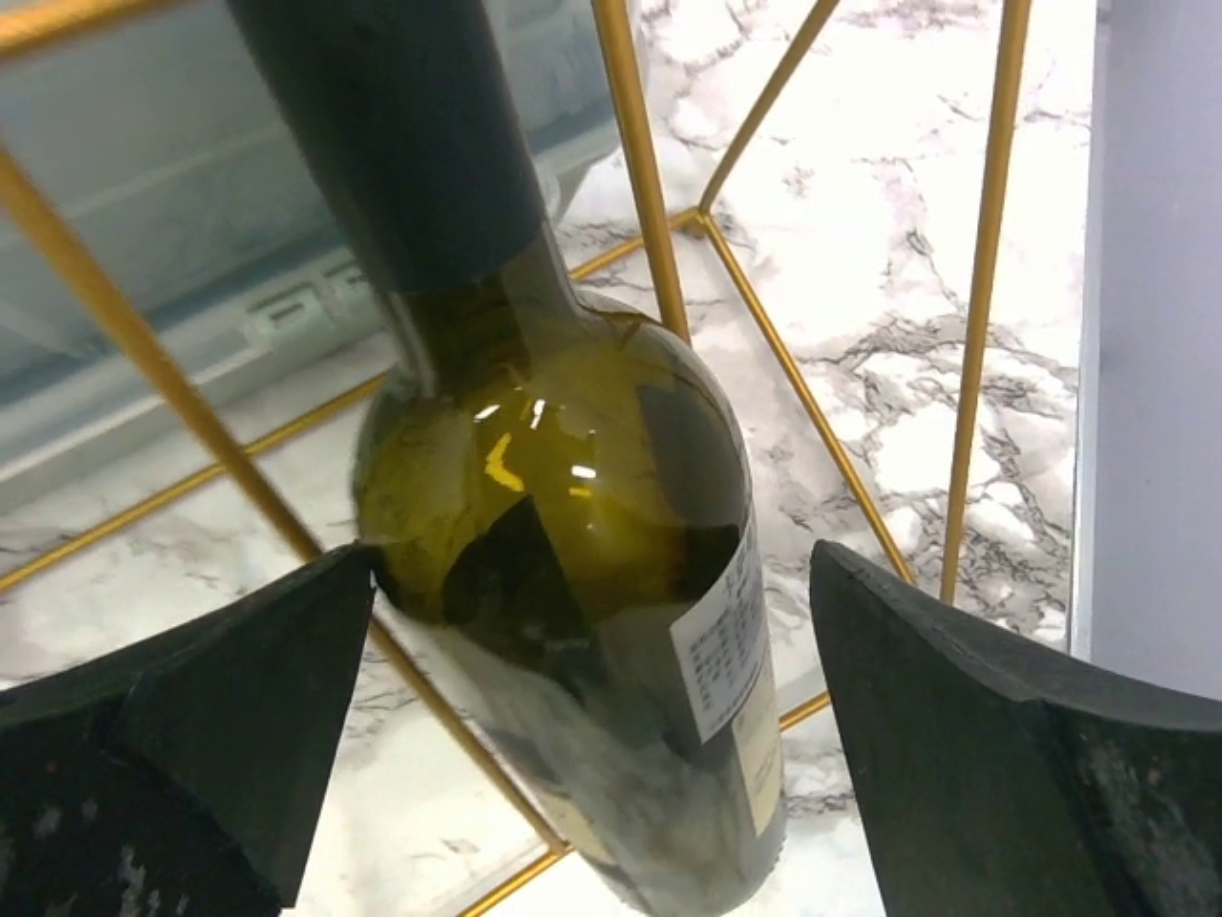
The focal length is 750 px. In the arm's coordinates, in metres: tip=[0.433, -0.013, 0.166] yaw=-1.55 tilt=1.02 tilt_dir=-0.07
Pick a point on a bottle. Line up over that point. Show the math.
Bottle: at (554, 482)
Spot straight below the gripper: (587, 562)
Offset right in the image ≈ -0.009 m
Offset up in the image ≈ 0.011 m
Image right, in the arm's axes = (cos(yaw), sin(yaw)) = (cos(-1.55), sin(-1.55)) = (0.021, -1.000)
Image up, in the arm's axes = (-sin(yaw), cos(yaw)) = (1.000, 0.021)
Move = offset right × image right + offset up × image up = -0.009 × (0.021, -1.000) + 0.011 × (1.000, 0.021) = (0.011, 0.009) m
Goal = tip + move = (0.433, -0.013) + (0.011, 0.009) = (0.444, -0.004) m
Distance to move = √(0.011² + 0.009²) = 0.014 m
Lined up to begin with (within 0.02 m)? 0.014 < 0.02, so yes
